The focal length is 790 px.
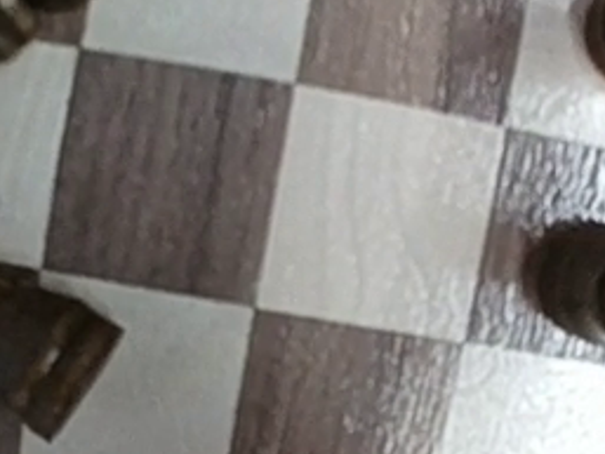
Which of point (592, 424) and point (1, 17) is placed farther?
point (592, 424)

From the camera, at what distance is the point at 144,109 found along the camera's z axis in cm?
10.4

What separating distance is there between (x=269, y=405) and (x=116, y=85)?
0.159ft

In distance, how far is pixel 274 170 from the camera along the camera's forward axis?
0.105 metres

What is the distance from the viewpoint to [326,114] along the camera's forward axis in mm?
105

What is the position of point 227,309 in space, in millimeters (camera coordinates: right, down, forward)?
(-10, 11, 107)

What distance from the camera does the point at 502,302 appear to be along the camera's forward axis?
109 millimetres

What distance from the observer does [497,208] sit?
10.7 centimetres

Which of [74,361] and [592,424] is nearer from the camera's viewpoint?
[74,361]

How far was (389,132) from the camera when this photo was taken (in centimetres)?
10.6

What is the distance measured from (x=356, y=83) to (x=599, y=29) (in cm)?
3.5

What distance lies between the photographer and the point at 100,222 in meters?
0.105

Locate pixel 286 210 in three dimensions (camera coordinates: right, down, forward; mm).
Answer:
(-2, -2, 106)

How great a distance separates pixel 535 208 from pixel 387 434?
3.8 centimetres

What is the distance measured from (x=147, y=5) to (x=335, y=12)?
0.083 feet

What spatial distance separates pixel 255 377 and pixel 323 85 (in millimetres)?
41

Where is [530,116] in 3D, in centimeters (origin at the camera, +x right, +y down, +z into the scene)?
(3.2, -1.5, 10.7)

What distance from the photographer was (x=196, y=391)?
107mm

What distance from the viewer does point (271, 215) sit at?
10.6 cm

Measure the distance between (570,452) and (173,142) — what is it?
0.240ft
